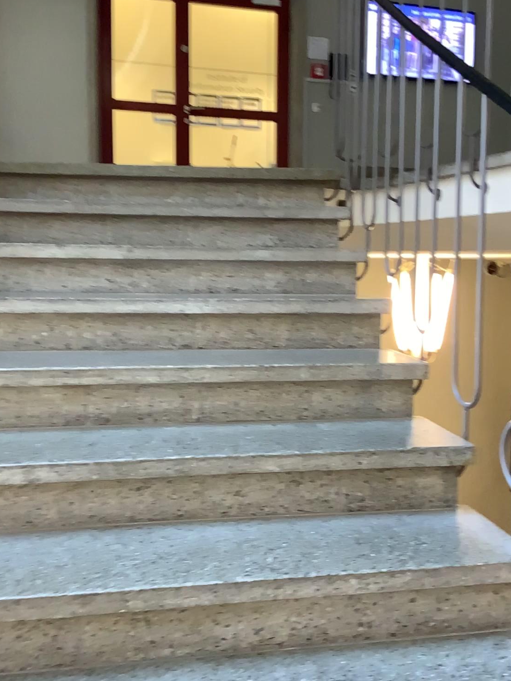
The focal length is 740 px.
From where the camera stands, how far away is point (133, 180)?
3.10 m

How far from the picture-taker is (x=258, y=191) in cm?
306

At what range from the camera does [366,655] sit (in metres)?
1.46

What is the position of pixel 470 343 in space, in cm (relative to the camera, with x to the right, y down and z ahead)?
(54, 1, 187)

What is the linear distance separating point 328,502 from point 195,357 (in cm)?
58

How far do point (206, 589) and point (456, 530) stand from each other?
0.60 meters

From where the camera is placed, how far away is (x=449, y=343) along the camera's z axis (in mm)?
2022

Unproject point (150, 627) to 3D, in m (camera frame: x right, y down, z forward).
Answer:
(-0.20, 0.56, 1.47)

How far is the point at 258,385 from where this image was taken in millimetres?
2052

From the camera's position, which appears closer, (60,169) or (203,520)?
(203,520)

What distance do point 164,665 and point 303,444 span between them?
2.13 ft

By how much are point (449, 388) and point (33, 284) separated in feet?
4.47

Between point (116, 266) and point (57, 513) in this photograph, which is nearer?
point (57, 513)

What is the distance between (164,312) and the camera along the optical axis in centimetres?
232

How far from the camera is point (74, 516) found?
67.0 inches

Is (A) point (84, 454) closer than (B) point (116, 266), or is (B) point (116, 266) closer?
(A) point (84, 454)

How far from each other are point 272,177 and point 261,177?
1.8 inches

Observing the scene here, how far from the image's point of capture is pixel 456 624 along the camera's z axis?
157 centimetres

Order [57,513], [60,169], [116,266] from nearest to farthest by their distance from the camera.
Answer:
[57,513] → [116,266] → [60,169]

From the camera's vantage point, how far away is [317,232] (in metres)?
2.82

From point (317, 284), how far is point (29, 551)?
4.49 feet

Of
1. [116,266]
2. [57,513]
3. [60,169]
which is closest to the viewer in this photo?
[57,513]

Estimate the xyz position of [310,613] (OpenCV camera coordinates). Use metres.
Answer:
(0.11, 0.55, 1.52)
